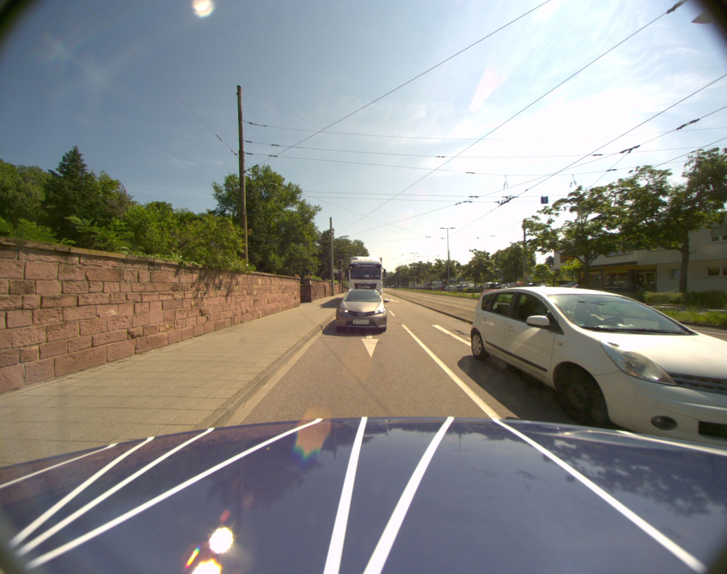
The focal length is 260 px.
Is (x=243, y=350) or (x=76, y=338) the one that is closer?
(x=76, y=338)

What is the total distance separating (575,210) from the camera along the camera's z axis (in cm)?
2489

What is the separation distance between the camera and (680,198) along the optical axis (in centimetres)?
1847

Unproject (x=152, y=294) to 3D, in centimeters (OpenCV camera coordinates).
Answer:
(-458, 10, 550)

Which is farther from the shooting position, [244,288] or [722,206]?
[722,206]

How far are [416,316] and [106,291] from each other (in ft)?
40.1

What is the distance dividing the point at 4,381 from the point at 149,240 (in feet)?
16.4

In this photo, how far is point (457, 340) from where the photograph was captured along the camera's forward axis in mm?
7926

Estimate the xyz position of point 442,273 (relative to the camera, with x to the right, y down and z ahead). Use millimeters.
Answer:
(21895, -4646, 71755)

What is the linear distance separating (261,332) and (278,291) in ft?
16.7

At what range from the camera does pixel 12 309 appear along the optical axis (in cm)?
333

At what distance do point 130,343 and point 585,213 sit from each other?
122 ft

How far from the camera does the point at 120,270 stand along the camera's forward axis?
4766 mm

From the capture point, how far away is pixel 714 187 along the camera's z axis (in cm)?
1681

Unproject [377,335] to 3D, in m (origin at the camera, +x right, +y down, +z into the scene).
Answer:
(0.44, 1.55, 8.67)

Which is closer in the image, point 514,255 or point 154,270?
point 154,270

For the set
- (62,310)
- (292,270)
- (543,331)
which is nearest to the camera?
(543,331)

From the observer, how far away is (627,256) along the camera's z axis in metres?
28.3

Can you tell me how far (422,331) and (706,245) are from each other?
29.7 metres

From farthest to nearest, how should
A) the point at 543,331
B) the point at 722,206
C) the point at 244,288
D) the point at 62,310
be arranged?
the point at 722,206 → the point at 244,288 → the point at 62,310 → the point at 543,331

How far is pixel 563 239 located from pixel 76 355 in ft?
111

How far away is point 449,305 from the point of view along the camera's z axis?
2067 centimetres

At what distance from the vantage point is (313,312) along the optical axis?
1424 centimetres
